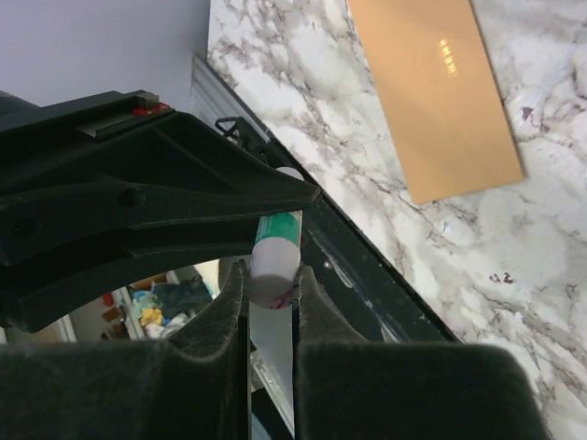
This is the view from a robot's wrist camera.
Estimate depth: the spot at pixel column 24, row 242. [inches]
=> 4 inches
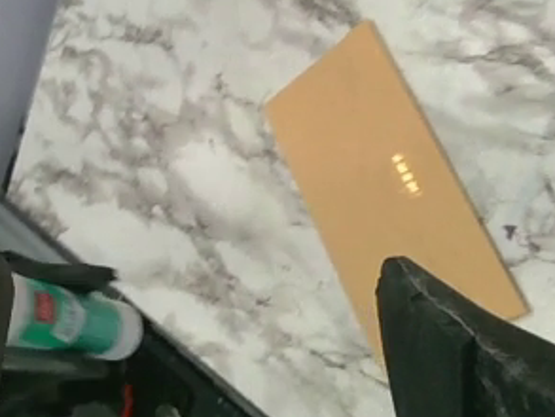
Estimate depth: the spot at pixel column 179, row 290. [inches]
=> 25 inches
